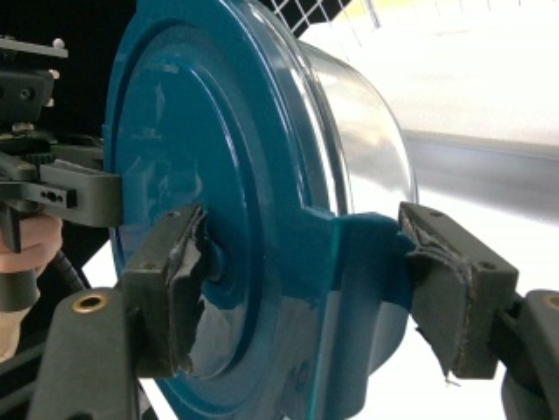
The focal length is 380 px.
Q: Is it the case that point [484, 195] lies farther from the camera than point [338, 338]? (yes/no)
A: Yes.
Q: Please compute the straight-line distance between point [484, 195] and point [145, 284].
A: ~25.3 centimeters.
Q: Tell me the distance from the viewpoint to point [455, 168].
A: ~28.6 centimeters.
Q: Which is at a greater distance from the camera, point [145, 284] or point [483, 153]?
A: Point [483, 153].
